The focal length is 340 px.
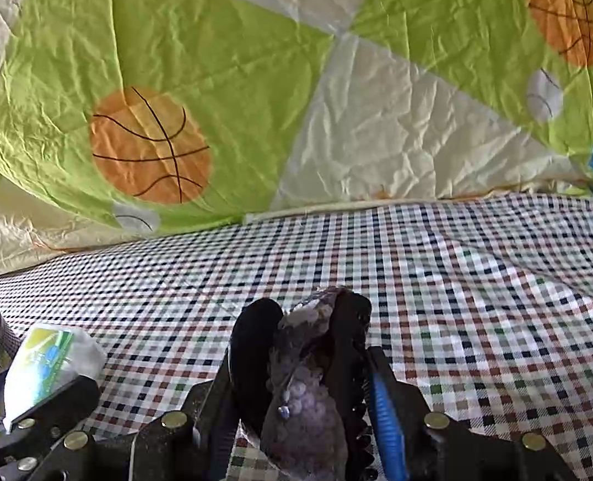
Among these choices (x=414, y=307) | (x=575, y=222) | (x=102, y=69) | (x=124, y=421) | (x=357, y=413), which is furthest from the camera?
(x=102, y=69)

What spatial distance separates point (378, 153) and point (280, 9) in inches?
7.62

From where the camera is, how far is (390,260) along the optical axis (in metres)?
0.30

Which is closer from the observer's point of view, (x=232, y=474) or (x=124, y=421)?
(x=232, y=474)

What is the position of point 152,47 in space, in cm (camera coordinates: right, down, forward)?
(-15.8, -21.7, 30.7)

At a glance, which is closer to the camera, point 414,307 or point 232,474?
point 232,474

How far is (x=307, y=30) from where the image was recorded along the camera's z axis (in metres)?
0.30

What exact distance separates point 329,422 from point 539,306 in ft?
0.71

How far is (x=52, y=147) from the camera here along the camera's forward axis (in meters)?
0.36

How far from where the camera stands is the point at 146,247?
42.6 centimetres

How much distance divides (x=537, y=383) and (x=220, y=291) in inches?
10.43

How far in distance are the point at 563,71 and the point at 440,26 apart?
175 mm

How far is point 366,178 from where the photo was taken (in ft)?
1.26

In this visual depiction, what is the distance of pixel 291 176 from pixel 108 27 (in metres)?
0.29

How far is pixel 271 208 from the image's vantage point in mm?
411

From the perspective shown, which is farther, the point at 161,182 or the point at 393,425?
the point at 161,182

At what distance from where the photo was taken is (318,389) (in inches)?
3.47

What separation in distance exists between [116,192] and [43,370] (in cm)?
32.1

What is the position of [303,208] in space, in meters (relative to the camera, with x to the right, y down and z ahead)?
(0.008, -0.038, 0.411)

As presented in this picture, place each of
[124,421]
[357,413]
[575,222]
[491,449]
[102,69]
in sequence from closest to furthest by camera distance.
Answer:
[491,449] < [357,413] < [124,421] < [575,222] < [102,69]

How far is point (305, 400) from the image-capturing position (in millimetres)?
87

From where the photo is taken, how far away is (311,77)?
32.8 centimetres

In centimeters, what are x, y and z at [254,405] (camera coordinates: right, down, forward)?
(-1.3, 4.8, 9.1)
